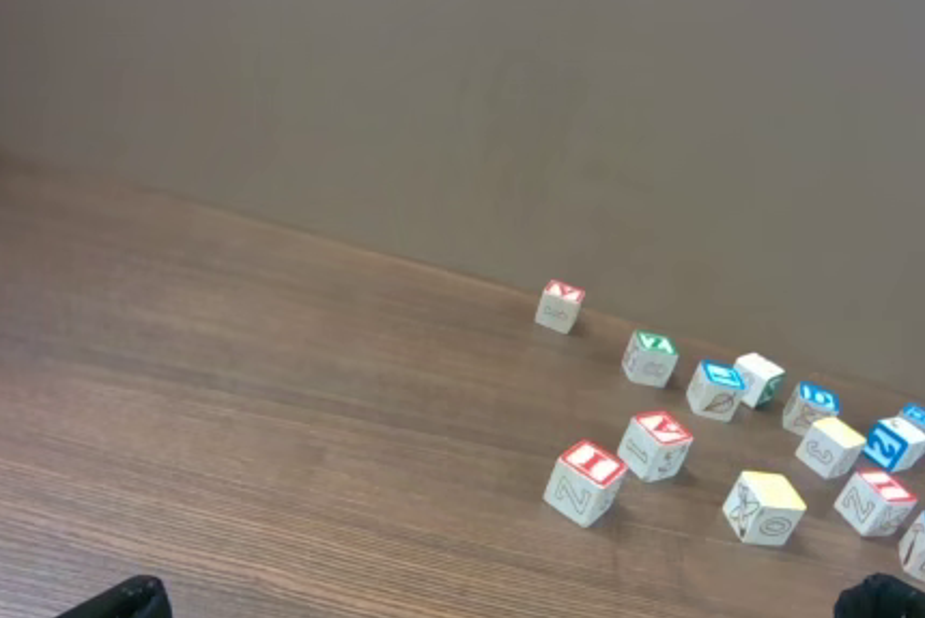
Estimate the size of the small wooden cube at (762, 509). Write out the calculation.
Real span ≈ 4.5 cm
Endpoints: (745, 542), (781, 476)
Span in the image = √((781 - 745)² + (542 - 476)²) = 75 px
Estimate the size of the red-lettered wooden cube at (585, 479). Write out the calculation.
Real span ≈ 4.1 cm
Endpoints: (563, 514), (605, 451)
Span in the image = √((605 - 563)² + (514 - 451)²) = 76 px
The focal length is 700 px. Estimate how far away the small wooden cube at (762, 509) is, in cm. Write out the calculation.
Depth = focal length · real span / span in the image = 700 · 4.5 / 75 = 42.0 cm
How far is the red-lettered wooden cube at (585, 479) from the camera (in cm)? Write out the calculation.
Depth = focal length · real span / span in the image = 700 · 4.1 / 76 = 37.8 cm
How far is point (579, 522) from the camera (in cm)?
37.6
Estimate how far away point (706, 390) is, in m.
0.506
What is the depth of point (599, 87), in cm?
54.0
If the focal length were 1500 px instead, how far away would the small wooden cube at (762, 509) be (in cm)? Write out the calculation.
Depth = focal length · real span / span in the image = 1500 · 4.5 / 75 = 90.0 cm
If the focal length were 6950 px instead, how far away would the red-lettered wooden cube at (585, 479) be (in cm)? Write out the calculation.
Depth = focal length · real span / span in the image = 6950 · 4.1 / 76 = 374.9 cm
